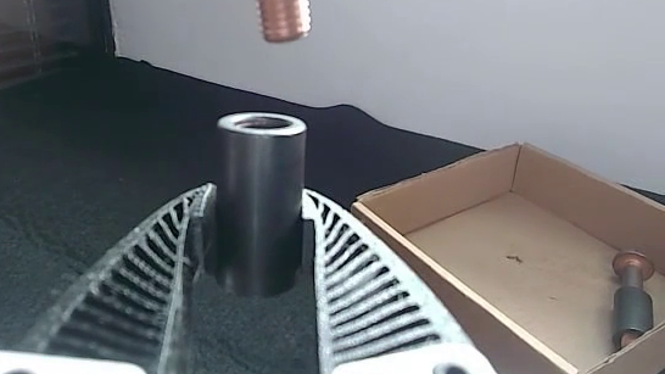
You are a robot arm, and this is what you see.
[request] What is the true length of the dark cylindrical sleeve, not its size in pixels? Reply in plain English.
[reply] About 4.1 centimetres, I think.
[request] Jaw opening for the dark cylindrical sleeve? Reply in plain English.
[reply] 1.9 centimetres wide.
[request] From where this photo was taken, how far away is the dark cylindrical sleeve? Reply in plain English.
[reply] Approximately 11.4 centimetres.
